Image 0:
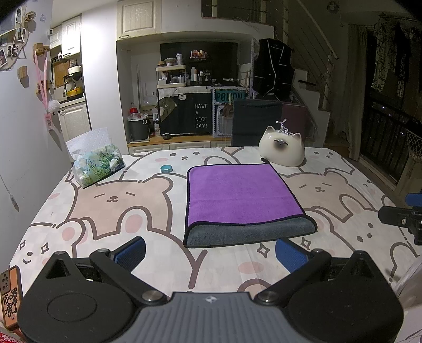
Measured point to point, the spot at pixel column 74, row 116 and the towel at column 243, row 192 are 2.34 m apart.
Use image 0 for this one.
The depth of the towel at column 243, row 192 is 0.53 m.
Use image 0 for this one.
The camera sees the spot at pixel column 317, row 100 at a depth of 2.03 m.
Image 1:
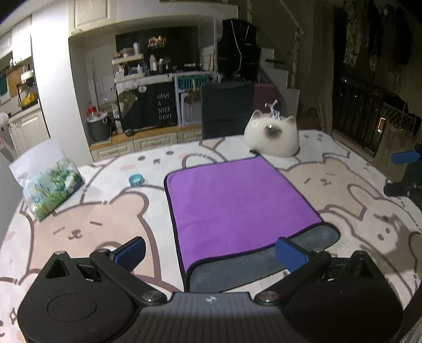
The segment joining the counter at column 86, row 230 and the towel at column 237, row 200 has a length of 0.33 m.
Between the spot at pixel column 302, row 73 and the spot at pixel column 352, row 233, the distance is 3.02 m.
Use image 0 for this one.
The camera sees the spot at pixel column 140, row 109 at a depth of 2.30 m.
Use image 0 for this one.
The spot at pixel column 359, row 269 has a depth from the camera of 0.07 m.
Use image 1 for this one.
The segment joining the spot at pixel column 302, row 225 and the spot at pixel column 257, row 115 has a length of 0.36 m.
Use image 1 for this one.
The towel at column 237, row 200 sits 0.41 m from the camera.
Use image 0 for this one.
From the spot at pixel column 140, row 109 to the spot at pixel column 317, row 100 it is 2.29 m.
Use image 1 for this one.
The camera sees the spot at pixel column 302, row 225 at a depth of 0.35 m.
